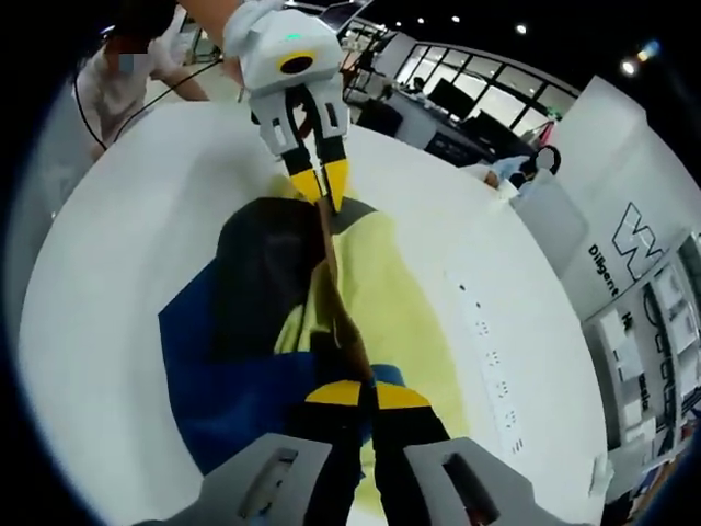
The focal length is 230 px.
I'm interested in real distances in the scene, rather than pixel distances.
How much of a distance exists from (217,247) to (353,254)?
12.2 centimetres

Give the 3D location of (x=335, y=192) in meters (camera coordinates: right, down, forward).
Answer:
(-0.025, -0.071, 0.194)

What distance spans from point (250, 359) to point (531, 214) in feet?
3.477

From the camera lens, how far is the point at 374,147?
1.484 ft

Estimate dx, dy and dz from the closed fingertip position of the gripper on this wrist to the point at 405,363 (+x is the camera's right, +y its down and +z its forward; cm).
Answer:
(2.2, 1.5, 4.4)

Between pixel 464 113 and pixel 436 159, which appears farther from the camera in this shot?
pixel 464 113

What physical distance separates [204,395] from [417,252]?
268 millimetres

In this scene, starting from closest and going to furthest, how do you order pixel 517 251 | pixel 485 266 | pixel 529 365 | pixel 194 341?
1. pixel 194 341
2. pixel 529 365
3. pixel 485 266
4. pixel 517 251

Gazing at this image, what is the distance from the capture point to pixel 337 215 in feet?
0.658

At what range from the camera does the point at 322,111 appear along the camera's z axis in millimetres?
161

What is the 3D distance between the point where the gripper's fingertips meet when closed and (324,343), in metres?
0.039

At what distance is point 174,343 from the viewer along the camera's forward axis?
0.377ft

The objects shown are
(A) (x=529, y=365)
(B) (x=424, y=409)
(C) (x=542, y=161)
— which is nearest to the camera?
(B) (x=424, y=409)

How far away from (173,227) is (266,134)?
0.410ft

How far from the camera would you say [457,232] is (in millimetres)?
373

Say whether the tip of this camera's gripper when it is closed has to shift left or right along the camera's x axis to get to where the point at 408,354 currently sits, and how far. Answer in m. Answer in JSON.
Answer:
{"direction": "right", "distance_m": 0.024}

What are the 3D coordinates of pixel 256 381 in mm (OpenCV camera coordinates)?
(-63, 64, 115)

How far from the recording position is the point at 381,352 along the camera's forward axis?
166 mm

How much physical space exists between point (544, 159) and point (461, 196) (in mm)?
1478

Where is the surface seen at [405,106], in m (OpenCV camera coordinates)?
(0.436, -1.736, 1.928)

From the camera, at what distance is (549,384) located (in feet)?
0.858

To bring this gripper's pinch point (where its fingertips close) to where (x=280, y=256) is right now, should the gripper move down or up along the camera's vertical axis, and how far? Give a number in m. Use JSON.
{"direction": "up", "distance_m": 0.068}

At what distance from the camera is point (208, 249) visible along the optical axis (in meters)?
0.172

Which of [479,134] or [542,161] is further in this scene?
[479,134]

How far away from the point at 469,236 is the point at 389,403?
375 millimetres

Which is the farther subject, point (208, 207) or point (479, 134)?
point (479, 134)

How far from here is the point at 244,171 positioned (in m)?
0.247
